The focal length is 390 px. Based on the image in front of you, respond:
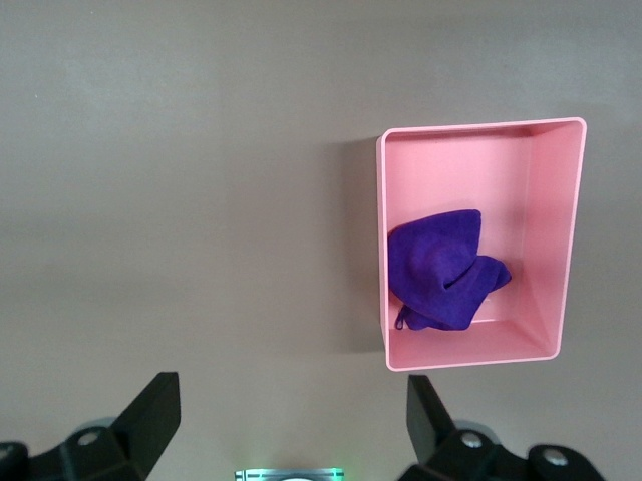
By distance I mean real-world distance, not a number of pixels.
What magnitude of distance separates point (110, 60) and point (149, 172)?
0.15 m

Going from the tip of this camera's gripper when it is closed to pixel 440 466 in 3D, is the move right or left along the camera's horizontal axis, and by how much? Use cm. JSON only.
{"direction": "right", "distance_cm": 3.9}

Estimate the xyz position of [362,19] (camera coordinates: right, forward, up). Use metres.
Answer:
(0.051, 0.504, 0.292)

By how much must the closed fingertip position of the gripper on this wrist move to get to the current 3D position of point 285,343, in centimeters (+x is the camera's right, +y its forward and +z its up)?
(-5.1, 46.6, -10.5)

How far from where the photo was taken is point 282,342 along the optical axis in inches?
24.80

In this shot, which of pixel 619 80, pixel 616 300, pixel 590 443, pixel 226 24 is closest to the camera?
pixel 226 24

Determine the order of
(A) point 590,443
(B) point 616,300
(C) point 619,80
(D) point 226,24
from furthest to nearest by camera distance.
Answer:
(A) point 590,443 > (B) point 616,300 > (C) point 619,80 > (D) point 226,24

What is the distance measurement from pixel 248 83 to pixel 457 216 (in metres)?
0.35

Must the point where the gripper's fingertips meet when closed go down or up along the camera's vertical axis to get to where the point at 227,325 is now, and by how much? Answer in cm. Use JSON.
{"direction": "down", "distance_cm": 7.3}

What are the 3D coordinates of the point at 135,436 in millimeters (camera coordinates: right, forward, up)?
(-56, 115, -58)

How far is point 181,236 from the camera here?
0.58 m

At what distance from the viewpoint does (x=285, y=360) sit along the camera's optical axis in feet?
2.10

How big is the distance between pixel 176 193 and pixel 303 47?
0.27 m

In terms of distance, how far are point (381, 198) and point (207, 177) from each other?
0.25 meters

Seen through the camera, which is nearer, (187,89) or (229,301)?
(187,89)

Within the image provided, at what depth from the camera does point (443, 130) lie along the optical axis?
498 mm

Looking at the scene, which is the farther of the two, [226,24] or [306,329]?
[306,329]

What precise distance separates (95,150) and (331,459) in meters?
0.64

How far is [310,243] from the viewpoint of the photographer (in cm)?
58.5

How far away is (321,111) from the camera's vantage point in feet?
1.75

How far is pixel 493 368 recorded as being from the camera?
2.150 ft

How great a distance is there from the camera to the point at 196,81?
0.52m

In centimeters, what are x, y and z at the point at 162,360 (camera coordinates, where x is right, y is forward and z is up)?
(-26.5, 63.3, -19.4)

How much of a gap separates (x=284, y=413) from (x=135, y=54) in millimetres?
595

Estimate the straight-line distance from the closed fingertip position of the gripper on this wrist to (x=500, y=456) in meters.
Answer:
0.09

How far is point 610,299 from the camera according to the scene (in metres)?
0.62

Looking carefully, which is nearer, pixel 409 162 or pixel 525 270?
pixel 409 162
